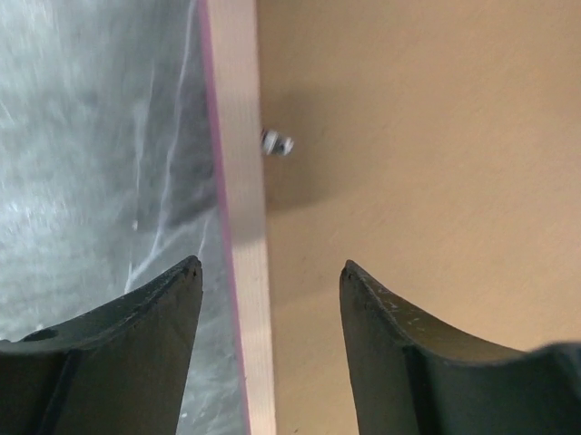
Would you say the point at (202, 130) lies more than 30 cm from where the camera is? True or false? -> false
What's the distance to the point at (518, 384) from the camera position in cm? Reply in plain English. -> Roughly 3.7 cm.
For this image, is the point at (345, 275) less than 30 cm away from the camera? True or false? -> true
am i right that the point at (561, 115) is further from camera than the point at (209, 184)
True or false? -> true
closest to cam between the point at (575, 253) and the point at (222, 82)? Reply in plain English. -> The point at (222, 82), by the look of it.
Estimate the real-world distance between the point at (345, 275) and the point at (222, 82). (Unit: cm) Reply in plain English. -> ~8.4 cm
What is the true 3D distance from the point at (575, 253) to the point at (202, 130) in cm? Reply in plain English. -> That's roughly 29.5 cm.
